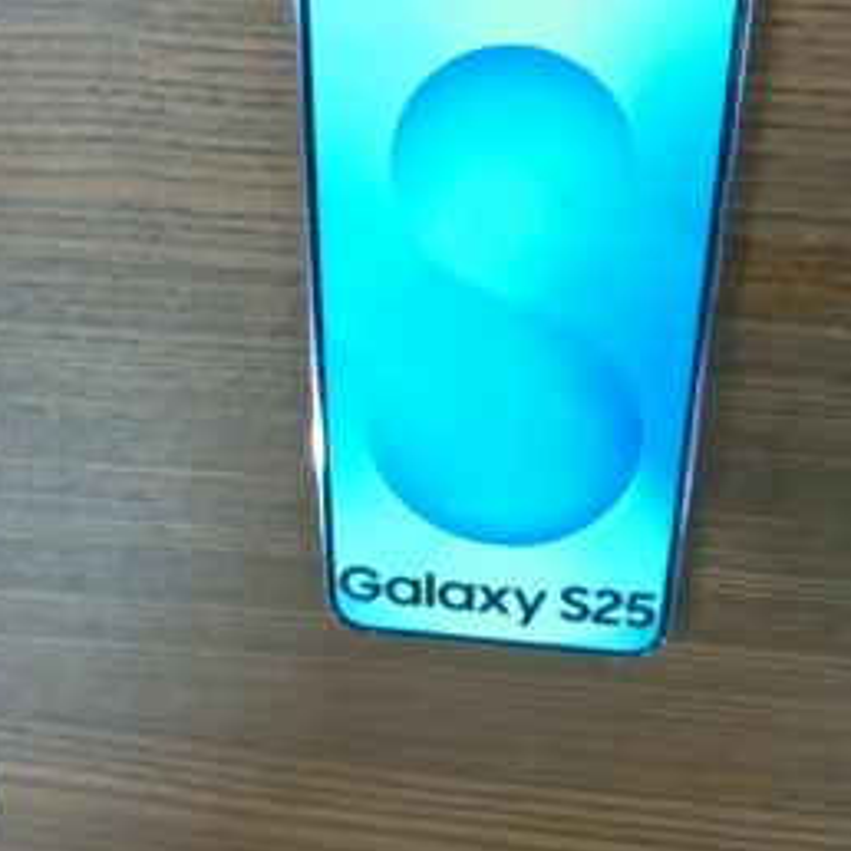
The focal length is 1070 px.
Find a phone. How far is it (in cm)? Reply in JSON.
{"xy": [526, 1], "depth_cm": 16.5}
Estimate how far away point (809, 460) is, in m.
0.206
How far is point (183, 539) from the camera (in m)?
0.225
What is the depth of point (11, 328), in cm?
20.6
